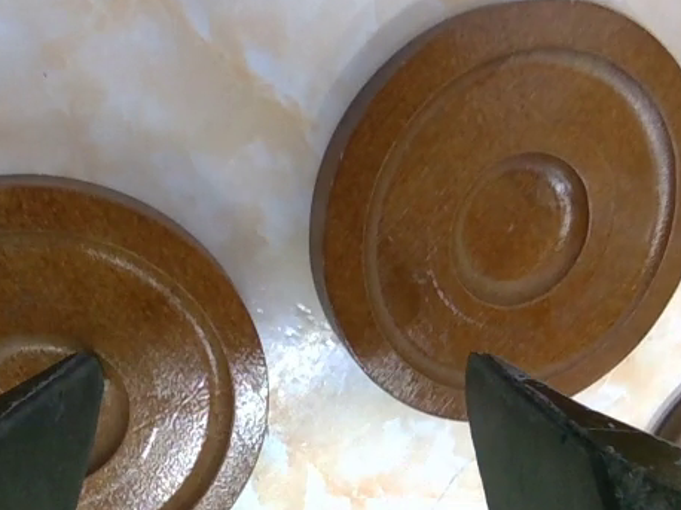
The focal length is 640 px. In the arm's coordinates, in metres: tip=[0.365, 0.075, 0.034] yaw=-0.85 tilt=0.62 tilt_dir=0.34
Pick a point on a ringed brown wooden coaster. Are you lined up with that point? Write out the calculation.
Ringed brown wooden coaster: at (512, 179)
Going straight down, the gripper lands at: (267, 348)
Error right in the picture ≈ 0.063 m
Error up in the picture ≈ 0.040 m
Picture right, in the arm's axes = (cos(yaw), sin(yaw)) = (cos(-0.85), sin(-0.85)) = (0.660, -0.751)
Picture up, in the arm's axes = (-sin(yaw), cos(yaw)) = (0.751, 0.660)
Move = error right × picture right + error up × picture up = 0.063 × (0.660, -0.751) + 0.040 × (0.751, 0.660) = (0.072, -0.021) m
New position = tip + move = (0.365, 0.075) + (0.072, -0.021) = (0.437, 0.054) m
Distance to move = √(0.072² + (-0.021)²) = 0.075 m
Lined up (within 0.02 m)? 0.075 ≥ 0.02, so no
